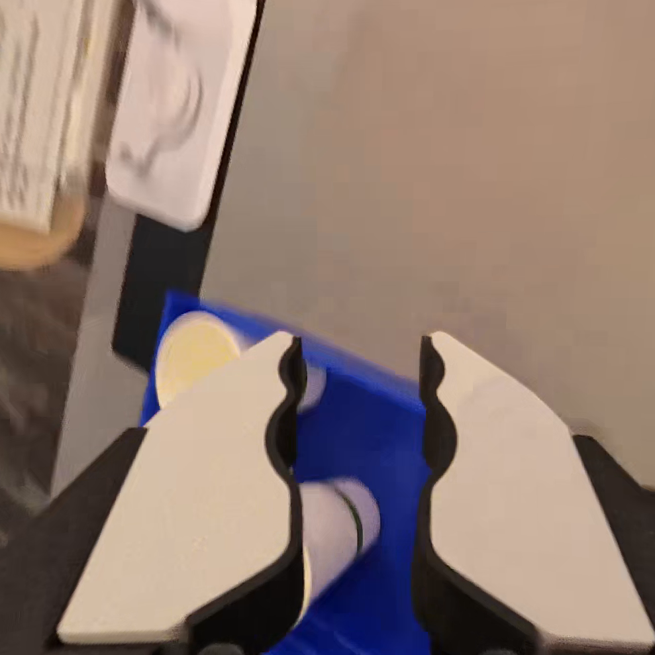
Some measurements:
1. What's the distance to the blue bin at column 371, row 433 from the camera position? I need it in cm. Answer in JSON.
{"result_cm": 41.9}
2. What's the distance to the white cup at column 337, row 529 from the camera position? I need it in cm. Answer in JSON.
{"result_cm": 35.5}
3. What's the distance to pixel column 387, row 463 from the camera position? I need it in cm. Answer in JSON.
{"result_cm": 41.0}
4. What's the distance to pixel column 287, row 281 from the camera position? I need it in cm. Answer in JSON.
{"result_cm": 47.5}
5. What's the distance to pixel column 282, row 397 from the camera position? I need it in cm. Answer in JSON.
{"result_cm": 10.2}
